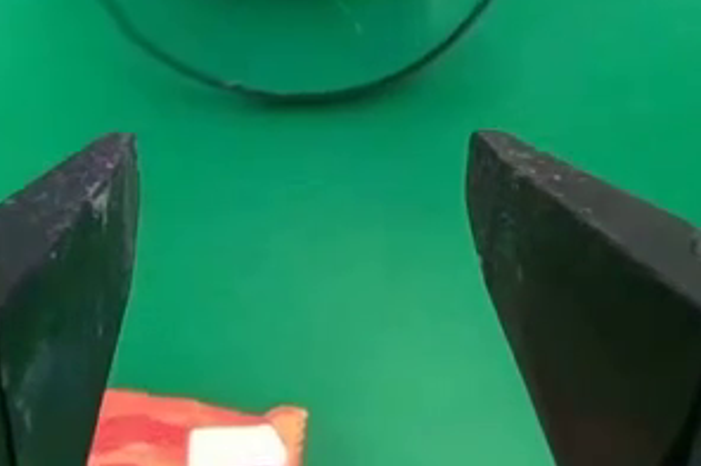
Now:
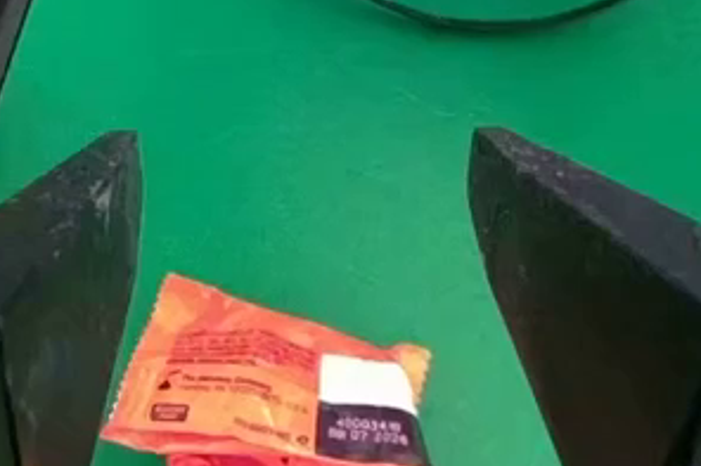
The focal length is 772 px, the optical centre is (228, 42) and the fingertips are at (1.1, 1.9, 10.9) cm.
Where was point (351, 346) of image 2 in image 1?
[223, 416]
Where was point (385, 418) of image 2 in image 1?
out of view
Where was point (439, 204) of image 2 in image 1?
[302, 269]
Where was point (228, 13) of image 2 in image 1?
[86, 120]
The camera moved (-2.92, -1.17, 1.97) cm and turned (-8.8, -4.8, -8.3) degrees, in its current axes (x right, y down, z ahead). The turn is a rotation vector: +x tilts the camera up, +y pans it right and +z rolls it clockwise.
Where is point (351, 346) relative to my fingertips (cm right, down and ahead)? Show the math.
In image 1: (223, 416)
Lens distortion: small
Corrected for the turn = (223, 416) rotated by (8.8, 4.8, 8.3) degrees = (243, 279)
Disparity in x = 243 - 351 = -108 px
Pixels from centre = 243 - 228 = 15 px
Depth = (focal length * move right - pixels from centre * move ahead) / disparity = (772 * (-2.92) - 15 * 1.97) / (-108) = (-2254.24 - 29.55) / (-108) = -2283.79 / (-108) = 21.1 cm
Right of the camera = (x - centre x) * depth / focal length = (351 - 228) * 21.1 / 772 = 3.4 cm
Down from the camera = (y - centre y) * depth / focal length = (346 - 42) * 21.1 / 772 = 8.3 cm
Offset = (right, down, depth) - fingertips = (3.4, 8.3, 21.1) - (1.1, 1.9, 10.9) = (2.3, 6.4, 10.2) cm
Between the fingers? no
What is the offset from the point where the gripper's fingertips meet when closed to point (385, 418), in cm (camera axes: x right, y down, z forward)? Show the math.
In image 1: out of view, so can't triangulate
Depth by eye ~ 18.7 cm
Right of the camera = (x - centre x) * depth / focal length = (385 - 228) * 18.7 / 772 = 3.8 cm
Down from the camera = (y - centre y) * depth / focal length = (418 - 42) * 18.7 / 772 = 9.1 cm
Offset = (right, down, depth) - fingertips = (3.8, 9.1, 18.7) - (1.1, 1.9, 10.9) = (2.7, 7.2, 7.8) cm
Between the fingers? no
